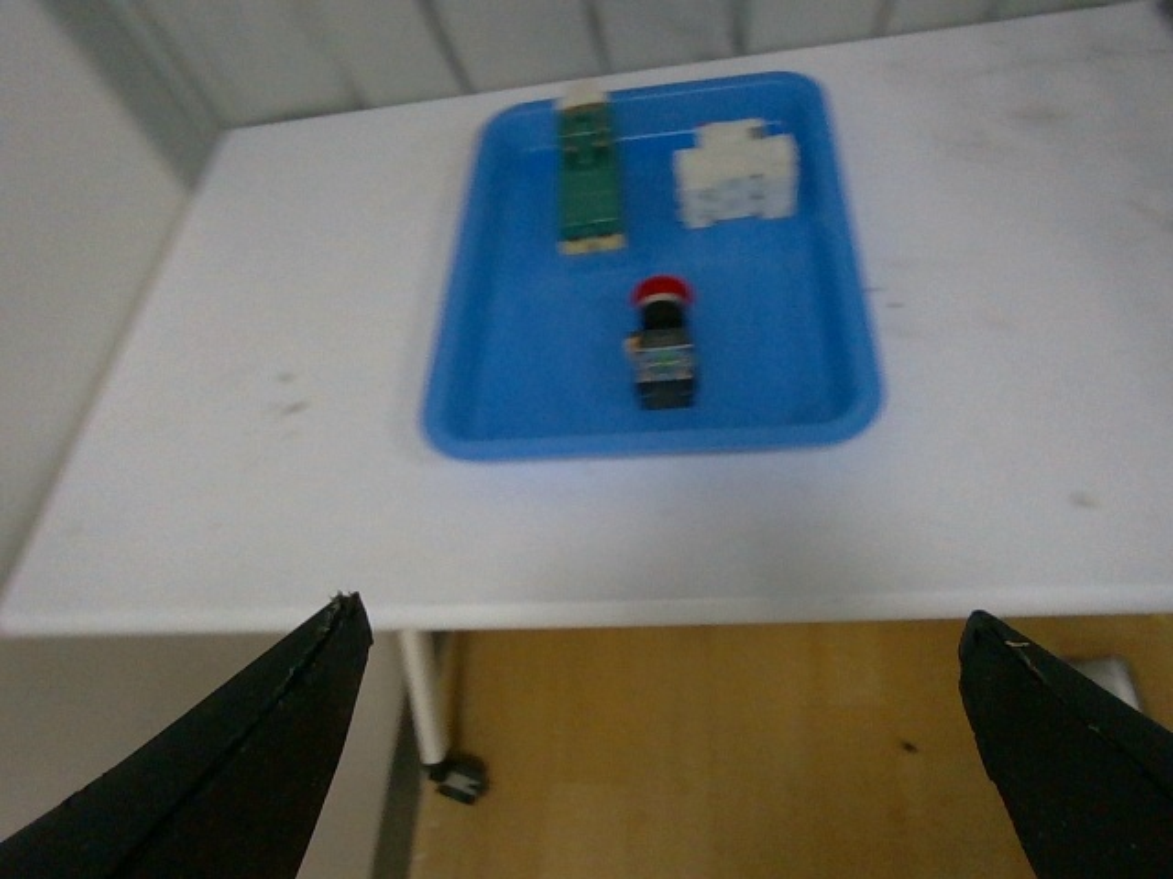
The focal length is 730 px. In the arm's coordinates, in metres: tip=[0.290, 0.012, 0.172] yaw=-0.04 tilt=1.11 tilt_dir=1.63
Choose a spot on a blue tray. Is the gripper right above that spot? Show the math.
Blue tray: at (532, 370)
Spot straight below the gripper: (696, 822)
Error right in the image ≈ -0.087 m
Error up in the image ≈ 0.261 m
Image right, in the arm's axes = (cos(yaw), sin(yaw)) = (cos(-0.04), sin(-0.04)) = (0.999, -0.040)
Image up, in the arm's axes = (-sin(yaw), cos(yaw)) = (0.040, 0.999)
Move = error right × image right + error up × image up = -0.087 × (0.999, -0.040) + 0.261 × (0.040, 0.999) = (-0.076, 0.264) m
Goal = tip + move = (0.290, 0.012) + (-0.076, 0.264) = (0.214, 0.276) m
Distance to move = √((-0.076)² + 0.264²) = 0.275 m
Lined up (within 0.02 m)? 0.275 ≥ 0.02, so no
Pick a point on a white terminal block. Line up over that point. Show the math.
White terminal block: at (739, 173)
Spot straight below the gripper: (696, 822)
Error right in the image ≈ 0.054 m
Error up in the image ≈ 0.375 m
Image right, in the arm's axes = (cos(yaw), sin(yaw)) = (cos(-0.04), sin(-0.04)) = (0.999, -0.040)
Image up, in the arm's axes = (-sin(yaw), cos(yaw)) = (0.040, 0.999)
Move = error right × image right + error up × image up = 0.054 × (0.999, -0.040) + 0.375 × (0.040, 0.999) = (0.069, 0.372) m
Goal = tip + move = (0.290, 0.012) + (0.069, 0.372) = (0.359, 0.384) m
Distance to move = √(0.069² + 0.372²) = 0.378 m
Lined up to begin with (within 0.02 m)? 0.378 ≥ 0.02, so no
